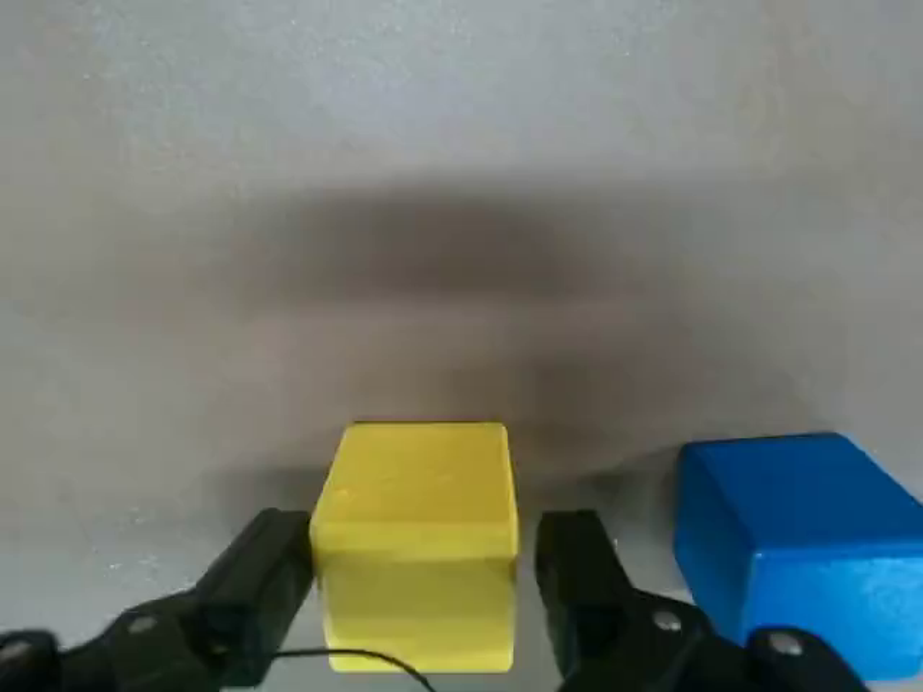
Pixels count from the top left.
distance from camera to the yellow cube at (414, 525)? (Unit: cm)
Depth: 12.9 cm.
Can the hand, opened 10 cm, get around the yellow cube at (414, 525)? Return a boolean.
True
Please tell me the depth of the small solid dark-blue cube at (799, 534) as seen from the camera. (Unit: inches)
Somewhere near 5.3 in.
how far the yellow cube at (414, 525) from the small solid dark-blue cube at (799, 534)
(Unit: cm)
About 9.3 cm apart.
